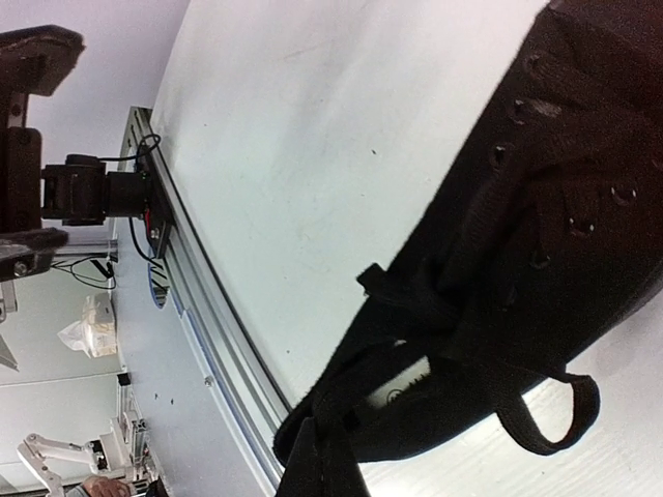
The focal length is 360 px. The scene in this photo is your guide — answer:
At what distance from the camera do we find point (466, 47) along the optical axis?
0.474 feet

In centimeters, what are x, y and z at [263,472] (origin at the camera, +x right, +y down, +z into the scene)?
(-5.2, 19.2, 26.4)

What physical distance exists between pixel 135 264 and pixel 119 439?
56.2cm

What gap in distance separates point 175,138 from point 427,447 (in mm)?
448

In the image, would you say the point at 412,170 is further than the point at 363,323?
Yes

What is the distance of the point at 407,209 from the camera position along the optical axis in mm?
176

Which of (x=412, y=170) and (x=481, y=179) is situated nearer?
(x=481, y=179)

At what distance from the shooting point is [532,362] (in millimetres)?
95

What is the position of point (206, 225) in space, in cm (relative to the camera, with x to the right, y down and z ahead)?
(-11.9, -2.4, 35.0)

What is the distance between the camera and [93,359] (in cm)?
140.7

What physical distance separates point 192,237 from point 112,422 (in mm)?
759

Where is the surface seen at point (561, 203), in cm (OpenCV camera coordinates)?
(6.4, -1.2, 8.1)

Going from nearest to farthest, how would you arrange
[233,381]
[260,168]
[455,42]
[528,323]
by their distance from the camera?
[528,323] → [455,42] → [260,168] → [233,381]

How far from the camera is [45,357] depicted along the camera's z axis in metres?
1.231

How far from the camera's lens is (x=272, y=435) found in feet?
0.834

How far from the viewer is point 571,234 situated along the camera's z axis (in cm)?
8.5

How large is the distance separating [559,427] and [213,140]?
0.360 meters

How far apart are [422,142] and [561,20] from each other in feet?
0.315

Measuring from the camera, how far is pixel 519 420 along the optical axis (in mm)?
80

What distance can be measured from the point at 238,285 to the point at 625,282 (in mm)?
279

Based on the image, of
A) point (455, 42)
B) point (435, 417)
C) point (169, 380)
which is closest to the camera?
point (435, 417)

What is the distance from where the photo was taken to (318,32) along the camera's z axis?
0.221 metres

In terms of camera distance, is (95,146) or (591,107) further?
(95,146)
